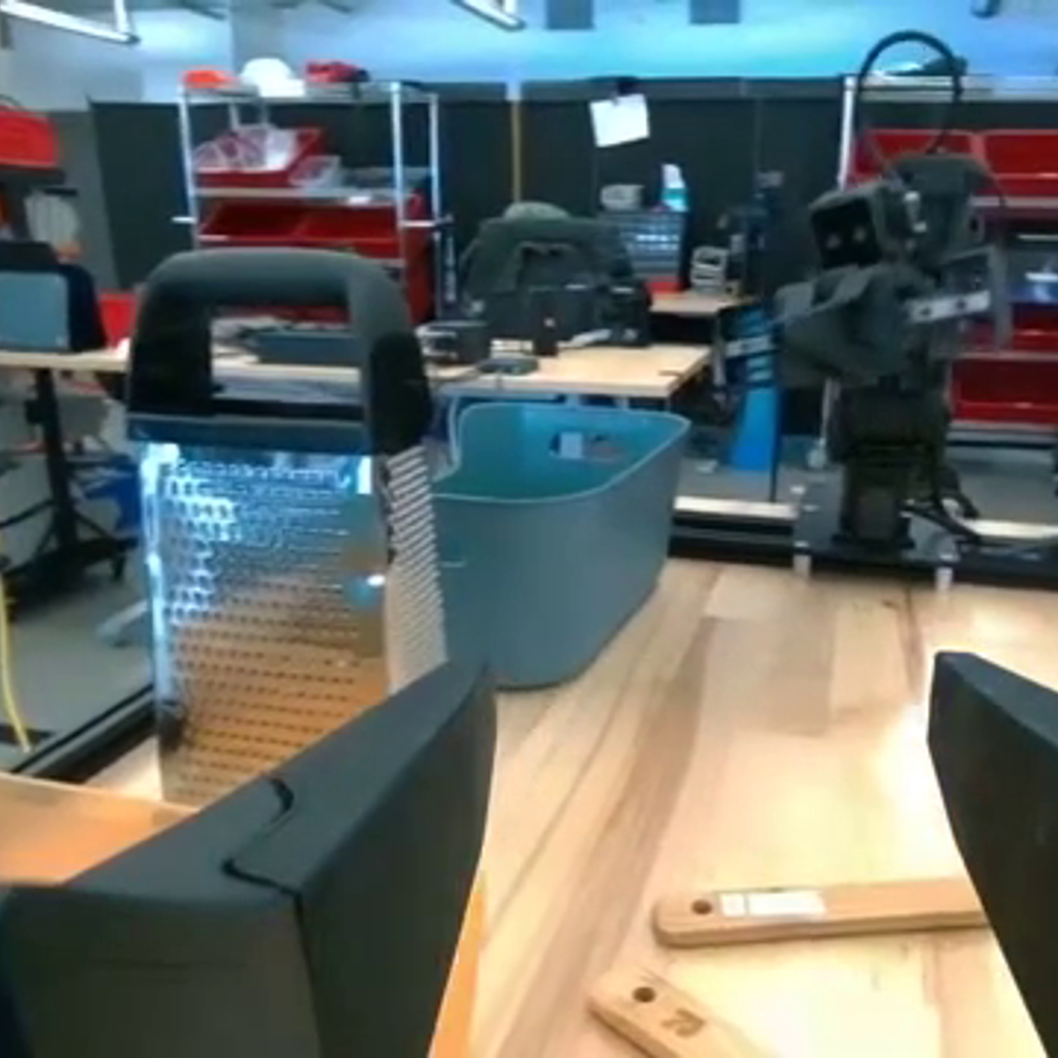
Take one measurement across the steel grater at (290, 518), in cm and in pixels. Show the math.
Physical size: about 11.5 cm
Edge pixels: (145, 532), (429, 506)
Apparent size = sqrt((429 - 145)^2 + (532 - 506)^2) = 285 px
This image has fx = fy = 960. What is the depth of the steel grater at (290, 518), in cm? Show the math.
Depth = focal length * physical size / apparent size = 960 * 11.5 / 285 = 38.7 cm
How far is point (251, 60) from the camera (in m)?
5.275
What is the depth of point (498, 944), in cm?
35.5
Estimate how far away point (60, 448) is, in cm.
293.5
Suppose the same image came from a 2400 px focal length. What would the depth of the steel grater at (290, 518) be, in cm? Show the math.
Depth = focal length * physical size / apparent size = 2400 * 11.5 / 285 = 96.8 cm
